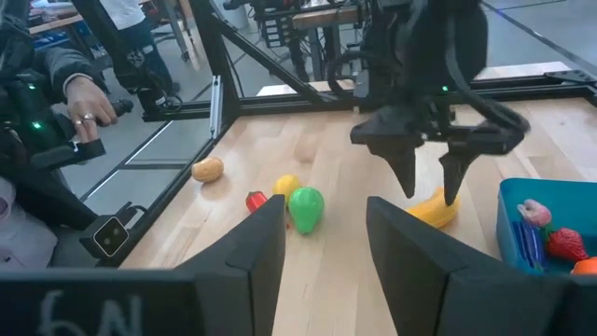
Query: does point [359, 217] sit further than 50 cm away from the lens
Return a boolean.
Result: False
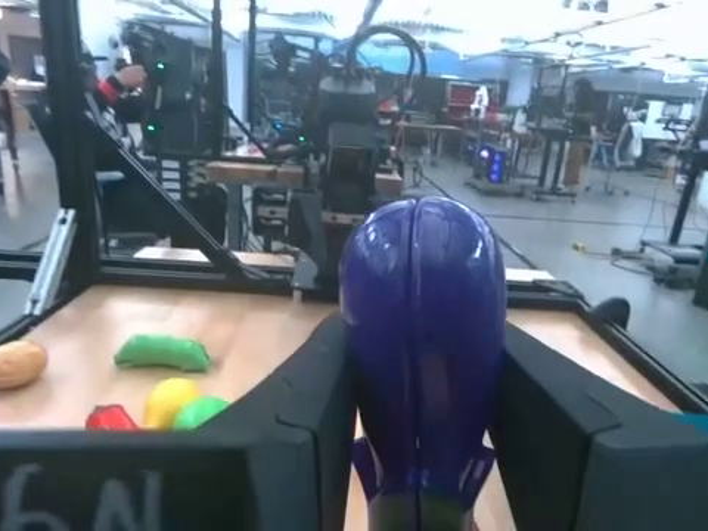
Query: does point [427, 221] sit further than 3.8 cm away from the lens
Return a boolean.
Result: True
